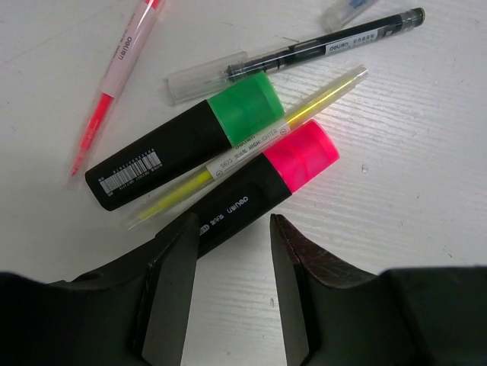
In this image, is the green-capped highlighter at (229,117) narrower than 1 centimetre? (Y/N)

N.

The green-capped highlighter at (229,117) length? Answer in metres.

0.103

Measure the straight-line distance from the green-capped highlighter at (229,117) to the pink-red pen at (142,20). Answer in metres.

0.066

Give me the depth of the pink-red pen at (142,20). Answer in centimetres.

14.8

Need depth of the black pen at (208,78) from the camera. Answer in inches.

6.0

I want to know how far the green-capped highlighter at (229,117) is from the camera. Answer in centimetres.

14.5

